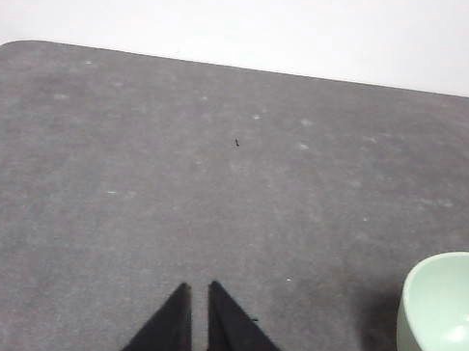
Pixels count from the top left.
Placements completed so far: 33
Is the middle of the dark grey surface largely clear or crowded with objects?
The middle of the surface is largely clear.

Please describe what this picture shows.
The picture shows a mostly bare dark grey surface with a pale green container partly in view at the lower right and dark gripper fingers at the bottom edge.

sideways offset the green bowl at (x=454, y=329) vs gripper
Right: 15.6 cm

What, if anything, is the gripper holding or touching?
Nothing that can be seen

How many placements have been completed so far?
So far, 33 placements have been completed.

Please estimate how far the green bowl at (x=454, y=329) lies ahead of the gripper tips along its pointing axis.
12.0 cm

